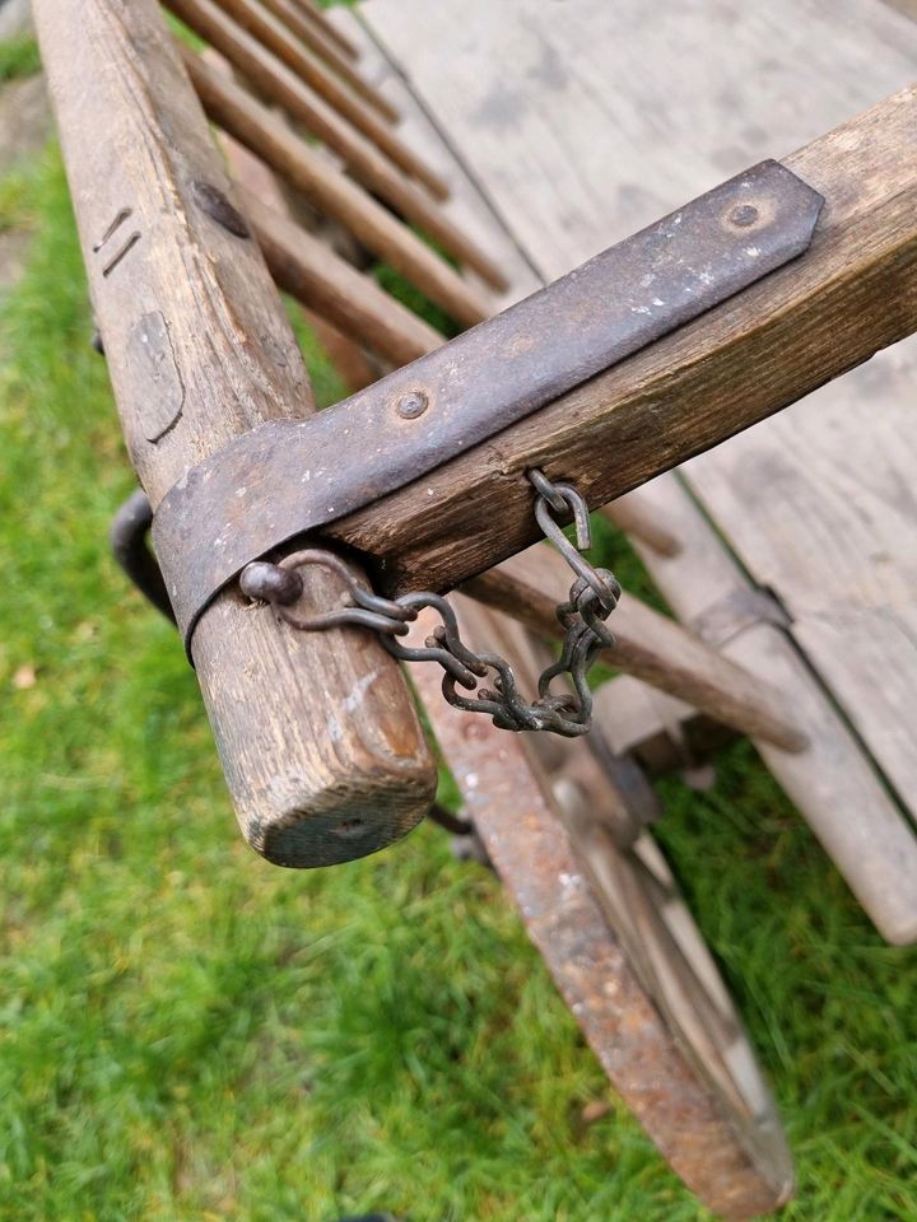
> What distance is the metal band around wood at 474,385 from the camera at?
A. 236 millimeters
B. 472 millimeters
B
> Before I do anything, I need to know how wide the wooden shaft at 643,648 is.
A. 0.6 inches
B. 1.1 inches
B
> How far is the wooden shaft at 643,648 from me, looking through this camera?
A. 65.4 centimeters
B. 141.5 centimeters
A
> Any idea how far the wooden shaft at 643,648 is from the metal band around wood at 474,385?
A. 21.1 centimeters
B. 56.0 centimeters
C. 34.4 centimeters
A
